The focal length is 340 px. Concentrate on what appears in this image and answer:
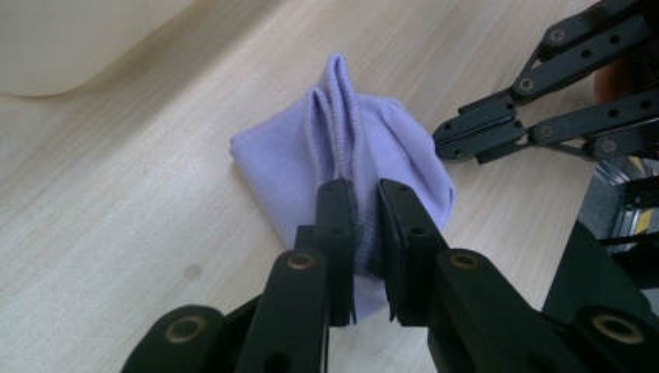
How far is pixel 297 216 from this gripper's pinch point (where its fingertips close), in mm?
25

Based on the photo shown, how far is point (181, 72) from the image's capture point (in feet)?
0.478

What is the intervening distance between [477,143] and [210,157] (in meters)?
0.119

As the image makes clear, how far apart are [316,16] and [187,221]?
0.120 metres

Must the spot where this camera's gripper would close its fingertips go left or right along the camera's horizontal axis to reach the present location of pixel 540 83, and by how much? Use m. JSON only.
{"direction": "right", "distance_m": 0.082}

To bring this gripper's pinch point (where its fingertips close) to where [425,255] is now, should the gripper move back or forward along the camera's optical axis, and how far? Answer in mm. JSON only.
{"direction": "back", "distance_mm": 39}

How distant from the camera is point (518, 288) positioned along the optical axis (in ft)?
0.590

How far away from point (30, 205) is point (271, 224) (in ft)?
0.282

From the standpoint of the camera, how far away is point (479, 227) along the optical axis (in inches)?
7.07

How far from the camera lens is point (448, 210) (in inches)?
6.31

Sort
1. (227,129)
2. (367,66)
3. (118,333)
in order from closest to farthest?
(118,333) → (227,129) → (367,66)

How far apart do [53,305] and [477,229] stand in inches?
7.34

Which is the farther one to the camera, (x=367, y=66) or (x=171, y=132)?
(x=367, y=66)

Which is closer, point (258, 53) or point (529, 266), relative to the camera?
point (258, 53)

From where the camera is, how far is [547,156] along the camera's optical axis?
0.682 feet

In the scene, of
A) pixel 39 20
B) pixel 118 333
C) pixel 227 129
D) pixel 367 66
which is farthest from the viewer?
pixel 367 66

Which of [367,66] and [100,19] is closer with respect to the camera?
[100,19]

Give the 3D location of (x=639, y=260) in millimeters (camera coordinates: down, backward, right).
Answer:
(94, -430, 397)

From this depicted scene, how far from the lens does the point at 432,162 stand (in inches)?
5.99

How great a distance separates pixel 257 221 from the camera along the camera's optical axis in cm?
14.3

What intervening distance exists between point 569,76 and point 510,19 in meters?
0.103

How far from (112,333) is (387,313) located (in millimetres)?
109

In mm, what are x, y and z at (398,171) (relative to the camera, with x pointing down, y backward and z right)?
(-7, -153, 31)

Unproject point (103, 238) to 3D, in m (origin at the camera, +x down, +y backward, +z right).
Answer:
(0.019, -0.124, -0.084)

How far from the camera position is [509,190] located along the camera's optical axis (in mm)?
192

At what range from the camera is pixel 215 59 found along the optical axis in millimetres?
152

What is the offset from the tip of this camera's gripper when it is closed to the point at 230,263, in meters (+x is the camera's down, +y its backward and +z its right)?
(0.024, -0.023, -0.050)
